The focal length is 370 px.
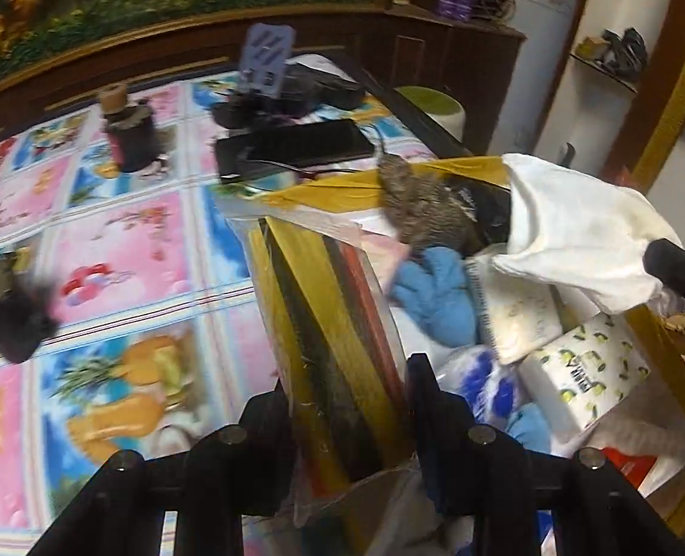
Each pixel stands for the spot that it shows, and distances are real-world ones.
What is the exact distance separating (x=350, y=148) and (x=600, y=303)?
0.294 metres

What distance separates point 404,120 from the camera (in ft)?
1.428

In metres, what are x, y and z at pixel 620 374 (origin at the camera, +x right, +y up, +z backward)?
(0.159, -0.057, -0.164)

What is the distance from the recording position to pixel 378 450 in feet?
0.287

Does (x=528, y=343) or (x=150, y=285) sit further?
(x=150, y=285)

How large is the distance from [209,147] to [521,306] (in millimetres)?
347

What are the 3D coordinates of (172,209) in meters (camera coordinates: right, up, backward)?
(-0.154, 0.060, -0.305)

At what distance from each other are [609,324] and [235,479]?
0.222 meters

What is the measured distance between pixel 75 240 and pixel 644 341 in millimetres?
480

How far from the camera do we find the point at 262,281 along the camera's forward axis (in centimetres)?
9.8

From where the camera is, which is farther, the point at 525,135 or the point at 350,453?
the point at 525,135

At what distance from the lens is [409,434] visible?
0.094m

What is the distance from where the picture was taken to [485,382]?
17.7cm

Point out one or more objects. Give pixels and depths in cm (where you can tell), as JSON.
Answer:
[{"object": "plastic-wrapped striped pack", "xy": [341, 332], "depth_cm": 9.7}, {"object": "yellow-rimmed box", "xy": [679, 362]}]

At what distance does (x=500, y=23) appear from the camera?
1.208 m

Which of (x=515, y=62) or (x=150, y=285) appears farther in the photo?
(x=515, y=62)

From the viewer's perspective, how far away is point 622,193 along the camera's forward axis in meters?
0.142

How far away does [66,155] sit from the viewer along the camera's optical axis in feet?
1.196
